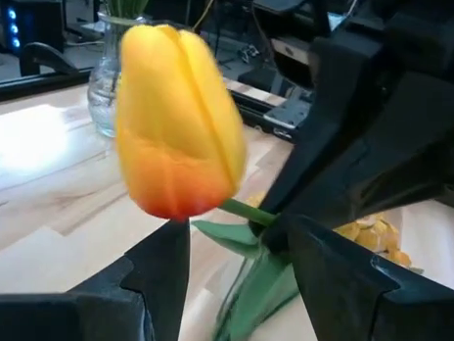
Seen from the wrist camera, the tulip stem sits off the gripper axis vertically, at 0.4 centimeters up.
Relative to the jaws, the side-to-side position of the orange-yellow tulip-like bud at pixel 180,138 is 1.6 centimeters to the left.
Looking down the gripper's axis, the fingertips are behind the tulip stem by 0.5 centimeters.
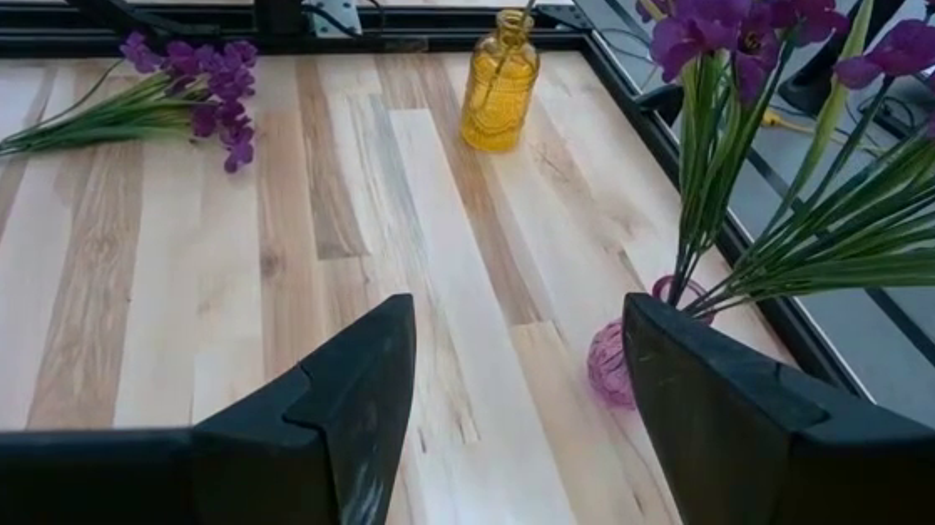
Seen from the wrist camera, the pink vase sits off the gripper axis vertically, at 16.1 centimeters down.
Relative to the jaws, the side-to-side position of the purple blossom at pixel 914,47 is 13.9 centimeters to the right.
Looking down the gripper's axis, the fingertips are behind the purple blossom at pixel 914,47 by 9.4 centimeters.
